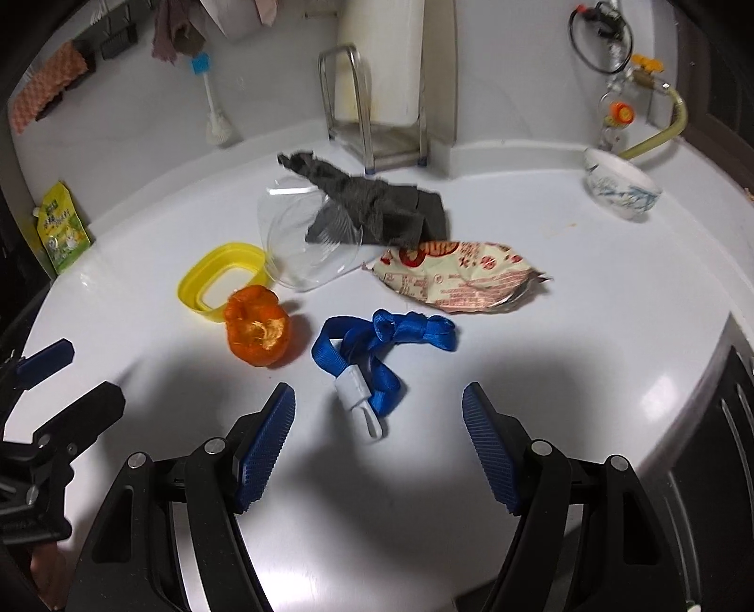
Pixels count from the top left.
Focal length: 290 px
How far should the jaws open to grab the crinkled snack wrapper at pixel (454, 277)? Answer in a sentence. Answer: The true width of the crinkled snack wrapper at pixel (454, 277) is 0.044 m.
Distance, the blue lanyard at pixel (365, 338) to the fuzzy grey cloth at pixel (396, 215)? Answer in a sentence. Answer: Taking depth into account, the blue lanyard at pixel (365, 338) and the fuzzy grey cloth at pixel (396, 215) are 0.069 m apart.
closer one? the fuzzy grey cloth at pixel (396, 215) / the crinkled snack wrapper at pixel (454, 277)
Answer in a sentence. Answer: Of the crinkled snack wrapper at pixel (454, 277) and the fuzzy grey cloth at pixel (396, 215), the one nearer the lens is the fuzzy grey cloth.
